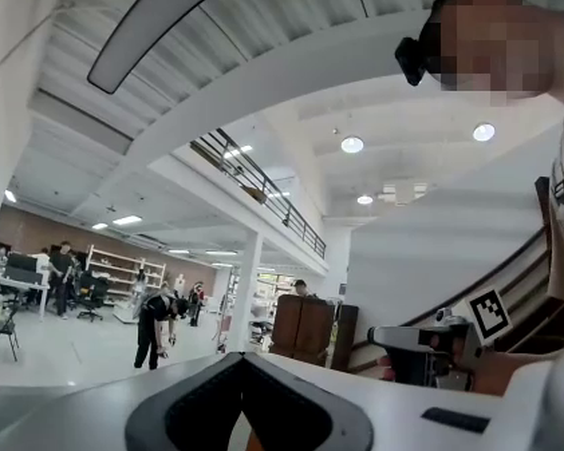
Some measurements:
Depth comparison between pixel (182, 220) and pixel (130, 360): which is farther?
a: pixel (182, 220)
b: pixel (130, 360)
a
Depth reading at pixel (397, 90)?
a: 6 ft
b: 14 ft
b
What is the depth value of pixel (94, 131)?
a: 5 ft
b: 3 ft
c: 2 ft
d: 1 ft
a
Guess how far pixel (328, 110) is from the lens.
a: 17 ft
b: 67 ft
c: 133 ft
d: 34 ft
a
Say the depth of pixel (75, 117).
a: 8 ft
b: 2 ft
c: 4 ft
c
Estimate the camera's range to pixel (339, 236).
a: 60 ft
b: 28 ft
b
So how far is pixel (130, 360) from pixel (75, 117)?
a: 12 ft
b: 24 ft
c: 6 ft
a
